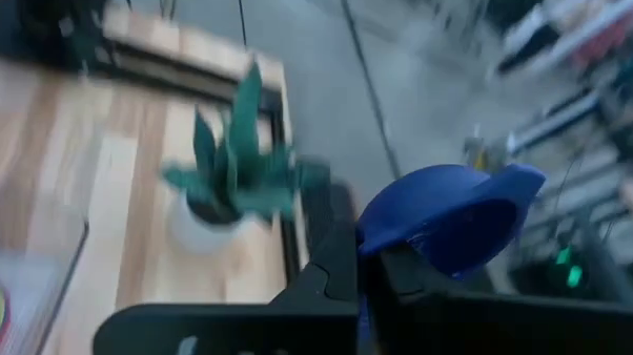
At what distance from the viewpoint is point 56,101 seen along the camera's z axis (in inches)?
18.46

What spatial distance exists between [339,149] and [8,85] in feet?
5.94

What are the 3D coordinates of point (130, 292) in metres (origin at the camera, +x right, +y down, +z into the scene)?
(-0.223, 0.138, 0.405)

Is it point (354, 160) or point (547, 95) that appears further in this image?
point (547, 95)

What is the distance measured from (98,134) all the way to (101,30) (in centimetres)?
18.5

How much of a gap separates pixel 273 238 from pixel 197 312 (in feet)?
1.74

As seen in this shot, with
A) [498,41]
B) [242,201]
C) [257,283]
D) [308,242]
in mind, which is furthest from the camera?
[498,41]

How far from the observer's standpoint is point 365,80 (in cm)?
276.7

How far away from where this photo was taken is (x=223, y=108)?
0.63 meters

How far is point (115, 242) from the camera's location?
423 millimetres

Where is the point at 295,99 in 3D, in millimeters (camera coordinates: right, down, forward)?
(-132, -504, 2192)

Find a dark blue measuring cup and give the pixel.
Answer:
[451, 217]

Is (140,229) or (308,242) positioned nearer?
(140,229)

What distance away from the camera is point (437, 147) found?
2845 millimetres

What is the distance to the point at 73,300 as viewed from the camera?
0.37 m

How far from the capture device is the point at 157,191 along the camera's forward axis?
0.48 m

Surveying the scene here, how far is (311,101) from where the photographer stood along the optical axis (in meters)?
2.27

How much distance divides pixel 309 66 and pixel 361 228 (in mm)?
2487
